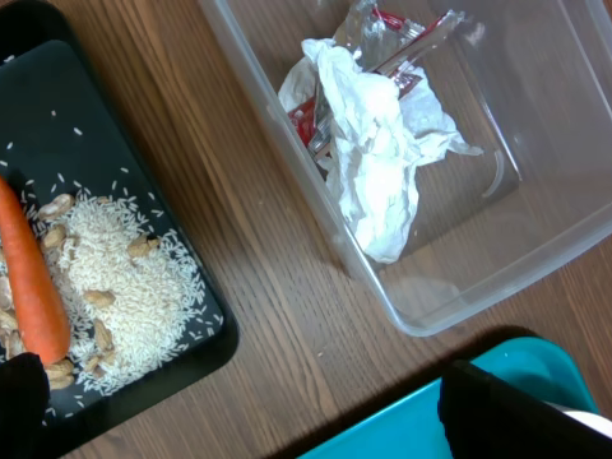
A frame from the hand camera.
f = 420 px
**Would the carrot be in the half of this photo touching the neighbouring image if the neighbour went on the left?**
Yes.

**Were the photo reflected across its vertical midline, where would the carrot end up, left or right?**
Right.

